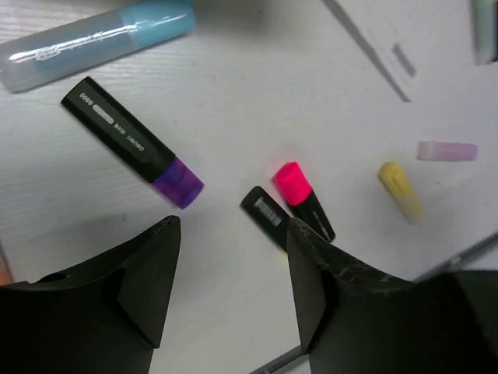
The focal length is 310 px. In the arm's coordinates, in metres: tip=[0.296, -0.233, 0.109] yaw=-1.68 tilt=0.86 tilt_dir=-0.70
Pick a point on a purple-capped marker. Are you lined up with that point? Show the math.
Purple-capped marker: pixel (132, 142)
Where the gripper would land if lowered vertically: (173, 192)
Gap right in the picture ≈ -0.026 m
Gap up in the picture ≈ 0.035 m
Picture right, in the arm's axes = (cos(yaw), sin(yaw)) = (cos(-1.68), sin(-1.68)) = (-0.109, -0.994)
Picture up, in the arm's axes = (-sin(yaw), cos(yaw)) = (0.994, -0.109)
Move = gap right × picture right + gap up × picture up = -0.026 × (-0.109, -0.994) + 0.035 × (0.994, -0.109) = (0.038, 0.022) m
Target = tip + move = (0.296, -0.233) + (0.038, 0.022) = (0.334, -0.211) m
Length of the move = √(0.038² + 0.022²) = 0.044 m
Lined up (within 0.02 m)? 0.044 ≥ 0.02, so no
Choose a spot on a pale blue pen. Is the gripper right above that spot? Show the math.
Pale blue pen: pixel (93, 43)
Where the gripper would land if lowered vertically: (173, 192)
Gap right in the picture ≈ -0.044 m
Gap up in the picture ≈ 0.093 m
Picture right, in the arm's axes = (cos(yaw), sin(yaw)) = (cos(-1.68), sin(-1.68)) = (-0.109, -0.994)
Picture up, in the arm's axes = (-sin(yaw), cos(yaw)) = (0.994, -0.109)
Move = gap right × picture right + gap up × picture up = -0.044 × (-0.109, -0.994) + 0.093 × (0.994, -0.109) = (0.097, 0.034) m
Target = tip + move = (0.296, -0.233) + (0.097, 0.034) = (0.393, -0.199) m
Length of the move = √(0.097² + 0.034²) = 0.103 m
Lined up (within 0.02 m)? 0.103 ≥ 0.02, so no
